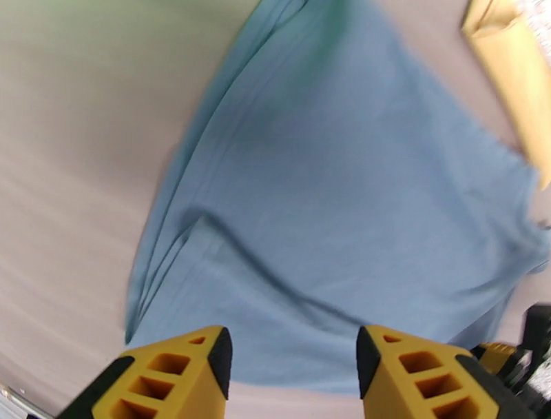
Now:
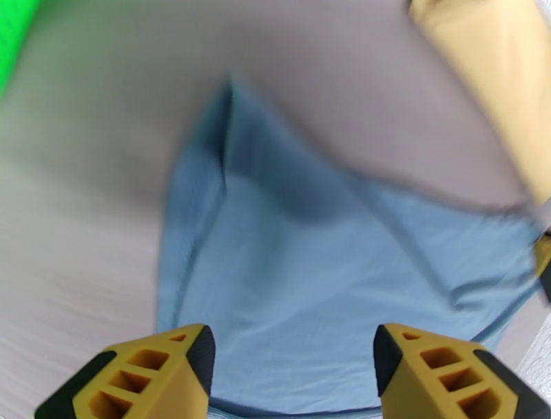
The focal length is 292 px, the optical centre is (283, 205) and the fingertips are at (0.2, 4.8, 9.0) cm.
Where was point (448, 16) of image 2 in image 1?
[483, 33]
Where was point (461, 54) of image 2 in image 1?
[490, 59]
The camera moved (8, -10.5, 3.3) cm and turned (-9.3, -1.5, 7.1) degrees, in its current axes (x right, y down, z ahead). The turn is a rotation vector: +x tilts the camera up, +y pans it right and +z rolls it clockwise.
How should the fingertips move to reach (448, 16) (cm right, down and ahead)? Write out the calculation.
Match in image 1: (483, 33)
Lens distortion: too large to triangulate
Depth: about 11.4 cm
Right of the camera: about 9.3 cm
Down from the camera: about -10.6 cm
Offset = (right, down, depth) - fingertips = (9.3, -10.6, 11.4) - (0.2, 4.8, 9.0) = (9.1, -15.4, 2.4) cm
Is that point where the fingertips would close? no
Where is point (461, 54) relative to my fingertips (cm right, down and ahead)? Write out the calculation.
Match in image 1: (490, 59)
Lens distortion: too large to triangulate
Depth: about 12.7 cm
Right of the camera: about 10.5 cm
Down from the camera: about -8.9 cm
Offset = (right, down, depth) - fingertips = (10.5, -8.9, 12.7) - (0.2, 4.8, 9.0) = (10.3, -13.7, 3.7) cm
Is that point where the fingertips would close? no
